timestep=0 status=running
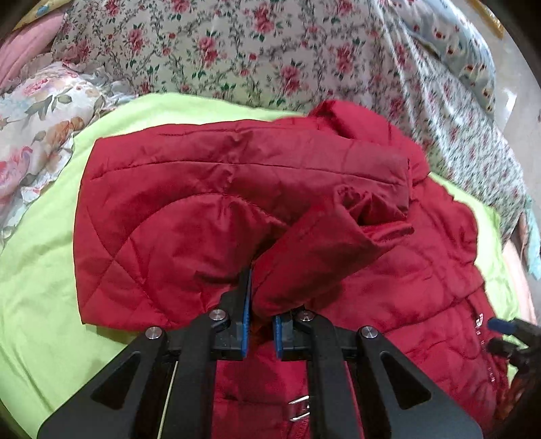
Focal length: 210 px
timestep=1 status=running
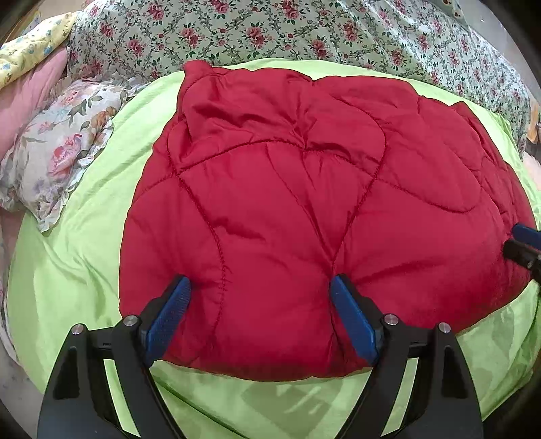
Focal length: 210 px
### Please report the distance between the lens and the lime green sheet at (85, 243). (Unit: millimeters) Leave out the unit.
207

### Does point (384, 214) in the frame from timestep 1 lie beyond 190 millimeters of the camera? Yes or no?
no

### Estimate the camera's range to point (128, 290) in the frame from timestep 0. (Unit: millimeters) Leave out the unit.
105

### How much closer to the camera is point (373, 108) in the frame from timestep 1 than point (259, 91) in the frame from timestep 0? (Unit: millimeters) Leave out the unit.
142

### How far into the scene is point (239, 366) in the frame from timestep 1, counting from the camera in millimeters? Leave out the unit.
97

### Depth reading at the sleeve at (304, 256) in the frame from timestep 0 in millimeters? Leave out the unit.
75

